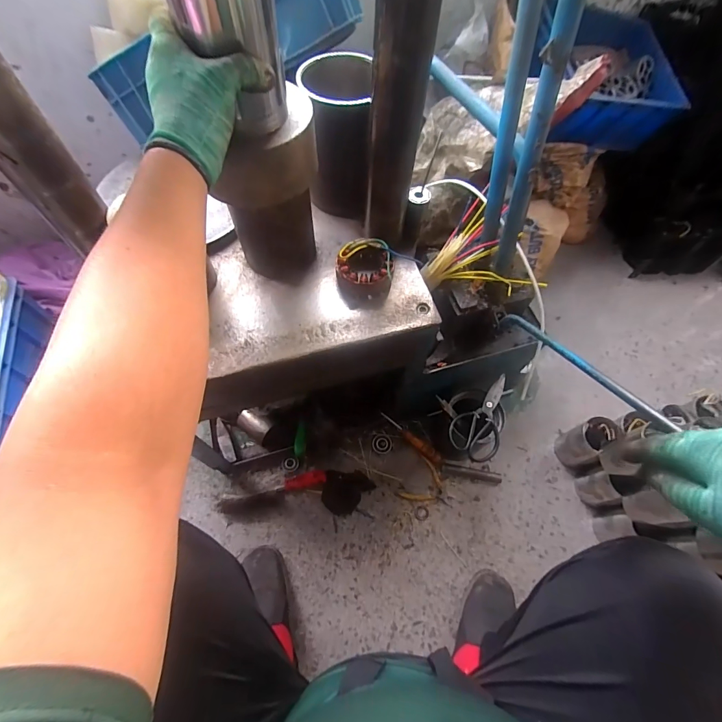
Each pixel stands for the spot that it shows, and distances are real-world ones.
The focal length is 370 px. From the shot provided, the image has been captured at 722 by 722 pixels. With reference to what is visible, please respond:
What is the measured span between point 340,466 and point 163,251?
0.703m

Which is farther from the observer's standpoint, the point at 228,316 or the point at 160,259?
the point at 228,316

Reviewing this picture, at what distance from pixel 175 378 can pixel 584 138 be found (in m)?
1.122

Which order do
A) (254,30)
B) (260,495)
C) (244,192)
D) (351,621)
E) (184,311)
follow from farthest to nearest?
1. (260,495)
2. (351,621)
3. (244,192)
4. (254,30)
5. (184,311)

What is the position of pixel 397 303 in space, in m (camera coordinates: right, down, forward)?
(0.056, -0.087, 0.565)

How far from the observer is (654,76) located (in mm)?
966

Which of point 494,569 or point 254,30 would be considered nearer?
point 254,30

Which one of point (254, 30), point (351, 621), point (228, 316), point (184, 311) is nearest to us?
point (184, 311)

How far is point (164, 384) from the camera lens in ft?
0.707

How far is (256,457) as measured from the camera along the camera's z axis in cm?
86.9

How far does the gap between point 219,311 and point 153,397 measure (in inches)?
14.08

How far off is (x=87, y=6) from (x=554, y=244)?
1.151m

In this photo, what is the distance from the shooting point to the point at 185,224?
287 millimetres

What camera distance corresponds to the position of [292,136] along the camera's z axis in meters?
0.396

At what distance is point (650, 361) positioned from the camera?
1.046 m

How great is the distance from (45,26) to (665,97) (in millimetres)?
1397

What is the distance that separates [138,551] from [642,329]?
4.394 feet

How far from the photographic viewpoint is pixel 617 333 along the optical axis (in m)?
1.091

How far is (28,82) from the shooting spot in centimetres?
75.7

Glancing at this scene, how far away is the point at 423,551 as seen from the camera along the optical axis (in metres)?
0.803

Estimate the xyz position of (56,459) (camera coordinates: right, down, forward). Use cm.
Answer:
(-14.1, 4.6, 17.2)

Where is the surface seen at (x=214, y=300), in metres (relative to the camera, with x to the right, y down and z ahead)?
(-0.219, -0.090, 0.553)
